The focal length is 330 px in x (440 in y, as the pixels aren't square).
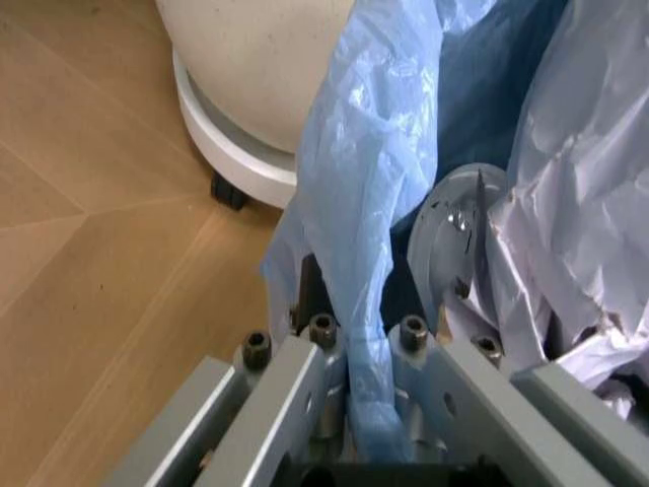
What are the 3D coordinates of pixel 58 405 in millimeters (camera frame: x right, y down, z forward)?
(-307, 141, 380)

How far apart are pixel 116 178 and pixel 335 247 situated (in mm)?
509

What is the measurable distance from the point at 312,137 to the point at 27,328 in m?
0.47

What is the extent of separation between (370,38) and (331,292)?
6.6cm

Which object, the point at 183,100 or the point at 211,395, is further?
the point at 183,100

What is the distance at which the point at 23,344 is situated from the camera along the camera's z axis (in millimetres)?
395

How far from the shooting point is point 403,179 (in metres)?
0.10

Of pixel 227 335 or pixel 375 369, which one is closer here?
pixel 375 369

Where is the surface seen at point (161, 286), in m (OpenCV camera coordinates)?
(-0.219, 0.044, 0.448)

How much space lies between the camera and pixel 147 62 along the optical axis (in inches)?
23.03

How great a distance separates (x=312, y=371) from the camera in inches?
3.23

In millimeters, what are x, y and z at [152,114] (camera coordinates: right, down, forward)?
(-283, -163, 547)

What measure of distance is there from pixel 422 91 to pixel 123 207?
0.49 m

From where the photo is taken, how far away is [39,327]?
405 millimetres

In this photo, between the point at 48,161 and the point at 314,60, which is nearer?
the point at 314,60

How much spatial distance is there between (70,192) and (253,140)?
28.7 centimetres

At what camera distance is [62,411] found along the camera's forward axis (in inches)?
14.91

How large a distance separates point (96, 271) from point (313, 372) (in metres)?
0.47

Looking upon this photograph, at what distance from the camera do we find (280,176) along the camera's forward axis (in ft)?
1.38

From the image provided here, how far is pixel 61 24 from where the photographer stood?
58.8cm

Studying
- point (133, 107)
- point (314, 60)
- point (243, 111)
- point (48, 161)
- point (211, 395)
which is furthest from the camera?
point (133, 107)

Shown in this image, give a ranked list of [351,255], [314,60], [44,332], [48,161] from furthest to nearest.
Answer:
[48,161]
[44,332]
[314,60]
[351,255]

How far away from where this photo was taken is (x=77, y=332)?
1.345ft
